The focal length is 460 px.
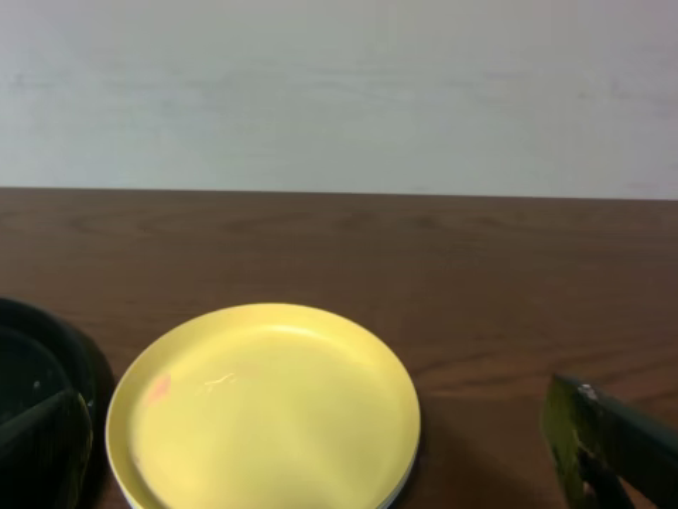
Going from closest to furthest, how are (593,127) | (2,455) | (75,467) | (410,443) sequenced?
1. (2,455)
2. (75,467)
3. (410,443)
4. (593,127)

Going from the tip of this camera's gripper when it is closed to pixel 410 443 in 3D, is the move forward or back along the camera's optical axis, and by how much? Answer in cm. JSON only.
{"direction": "forward", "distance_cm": 17.9}

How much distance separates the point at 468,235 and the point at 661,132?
0.290 meters

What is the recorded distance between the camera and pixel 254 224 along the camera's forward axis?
0.551 metres

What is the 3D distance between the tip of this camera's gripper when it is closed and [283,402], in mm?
223

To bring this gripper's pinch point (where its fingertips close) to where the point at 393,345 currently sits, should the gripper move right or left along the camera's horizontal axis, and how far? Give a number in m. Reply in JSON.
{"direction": "right", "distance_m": 0.051}

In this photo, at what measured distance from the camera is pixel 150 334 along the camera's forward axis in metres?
0.371

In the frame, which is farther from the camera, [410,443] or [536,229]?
[536,229]

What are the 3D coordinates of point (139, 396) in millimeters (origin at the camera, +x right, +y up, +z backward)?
(-131, -93, -290)

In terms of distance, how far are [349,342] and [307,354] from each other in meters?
0.033

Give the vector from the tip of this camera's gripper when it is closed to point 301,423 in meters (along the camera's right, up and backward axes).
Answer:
(-0.016, -0.074, -0.198)

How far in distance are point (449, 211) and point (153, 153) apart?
39.6cm

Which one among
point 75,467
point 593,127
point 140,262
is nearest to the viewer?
point 75,467

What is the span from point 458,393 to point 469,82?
388 mm

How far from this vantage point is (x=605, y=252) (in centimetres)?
51.8

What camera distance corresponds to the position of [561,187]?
0.632m

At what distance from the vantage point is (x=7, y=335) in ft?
1.155

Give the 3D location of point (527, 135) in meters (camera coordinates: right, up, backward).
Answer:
(0.236, 0.151, -0.595)

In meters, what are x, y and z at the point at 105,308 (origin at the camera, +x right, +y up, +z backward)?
(-0.210, -0.049, -0.396)

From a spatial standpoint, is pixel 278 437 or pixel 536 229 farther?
pixel 536 229

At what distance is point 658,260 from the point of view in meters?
0.504

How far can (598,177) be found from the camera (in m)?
0.626

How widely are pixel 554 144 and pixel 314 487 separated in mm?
524

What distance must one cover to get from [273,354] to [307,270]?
13.8 centimetres

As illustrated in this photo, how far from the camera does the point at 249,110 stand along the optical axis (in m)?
0.568

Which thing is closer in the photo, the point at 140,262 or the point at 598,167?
the point at 140,262

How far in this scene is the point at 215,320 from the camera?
344 millimetres
